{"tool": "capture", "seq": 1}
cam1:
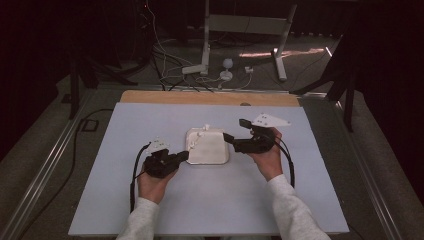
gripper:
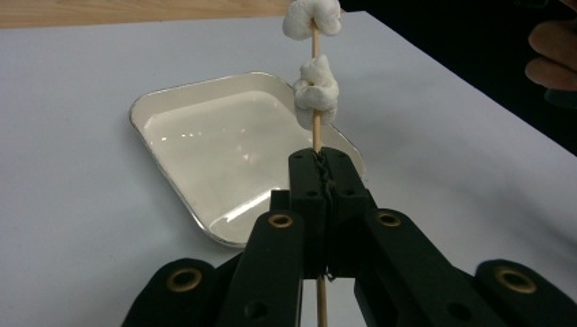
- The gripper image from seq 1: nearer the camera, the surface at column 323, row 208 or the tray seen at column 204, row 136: surface at column 323, row 208
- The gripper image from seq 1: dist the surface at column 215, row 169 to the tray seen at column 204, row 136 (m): 0.035
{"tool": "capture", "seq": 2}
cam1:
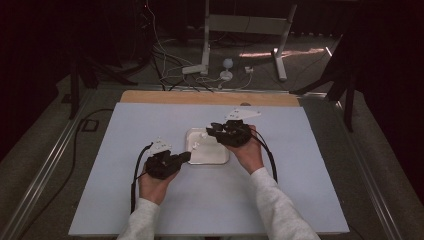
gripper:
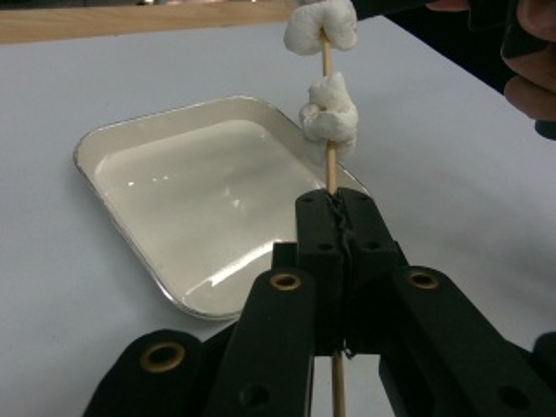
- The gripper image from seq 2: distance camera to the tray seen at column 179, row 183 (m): 0.248
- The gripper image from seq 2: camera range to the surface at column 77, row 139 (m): 0.255
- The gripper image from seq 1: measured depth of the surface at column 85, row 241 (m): 0.168
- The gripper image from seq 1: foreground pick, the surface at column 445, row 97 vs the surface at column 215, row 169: surface at column 215, row 169
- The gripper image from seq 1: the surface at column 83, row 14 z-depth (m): 0.345
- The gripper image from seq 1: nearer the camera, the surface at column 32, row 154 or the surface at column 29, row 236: surface at column 29, row 236
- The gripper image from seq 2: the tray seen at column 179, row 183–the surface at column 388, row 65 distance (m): 0.327
